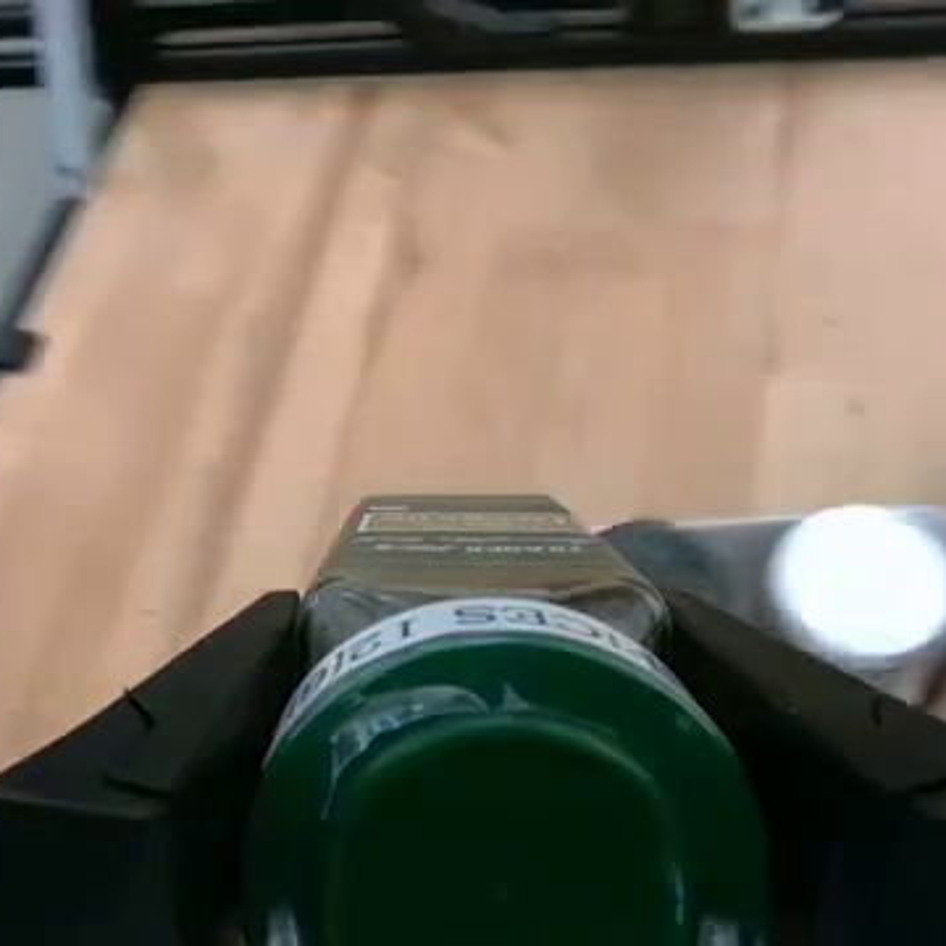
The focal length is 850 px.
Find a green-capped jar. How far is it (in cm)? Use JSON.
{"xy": [500, 750], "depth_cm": 6.8}
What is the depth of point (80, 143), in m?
0.556
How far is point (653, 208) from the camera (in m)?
0.455
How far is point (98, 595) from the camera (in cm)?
42.1
